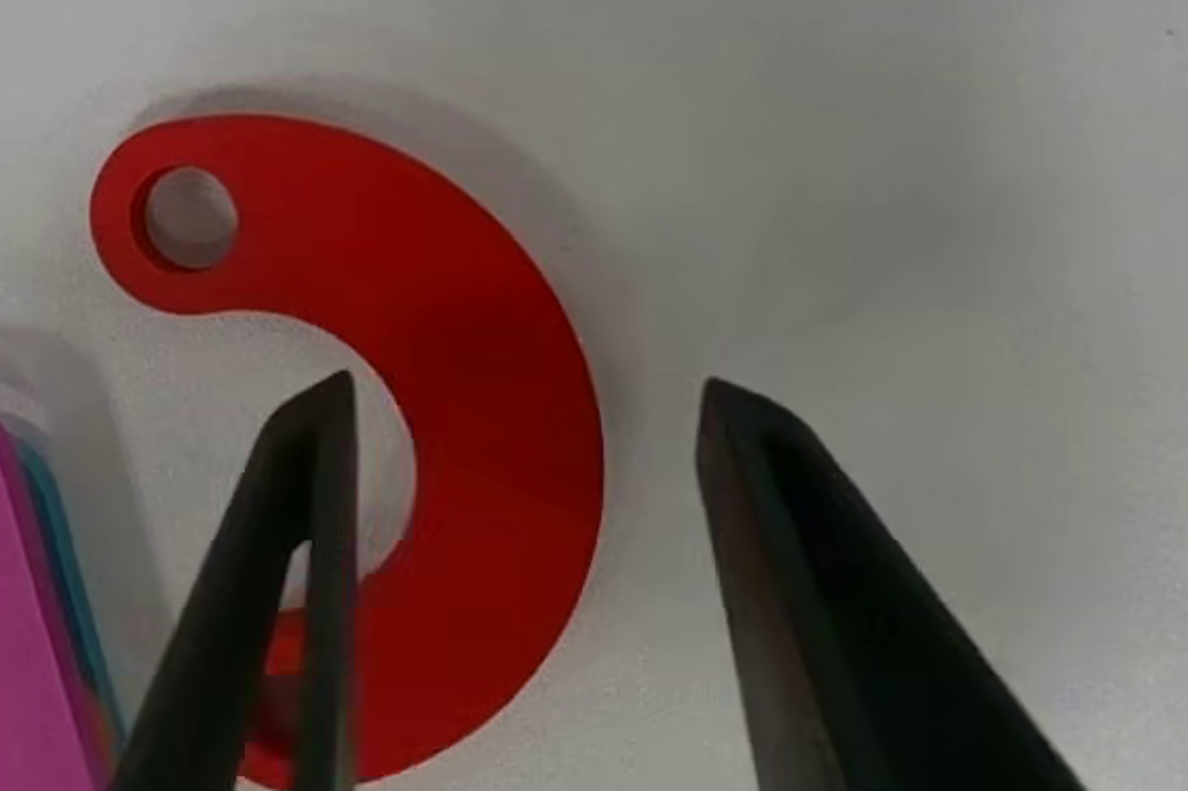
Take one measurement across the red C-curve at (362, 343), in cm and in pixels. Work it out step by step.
Physical size ≈ 6.0 cm
Endpoints: (247, 115), (531, 676)
Size in the image = √((531 − 247)² + (676 − 115)²) = 629 px
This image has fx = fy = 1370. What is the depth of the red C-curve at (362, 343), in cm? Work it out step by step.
Distance = focal length × physical size / size in the image = 1370 × 6.0 / 629 = 13.1 cm
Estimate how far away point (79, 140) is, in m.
0.133
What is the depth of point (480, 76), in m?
0.128
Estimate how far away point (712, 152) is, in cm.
12.8
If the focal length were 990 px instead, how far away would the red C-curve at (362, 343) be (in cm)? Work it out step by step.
Distance = focal length × physical size / size in the image = 990 × 6.0 / 629 = 9.4 cm
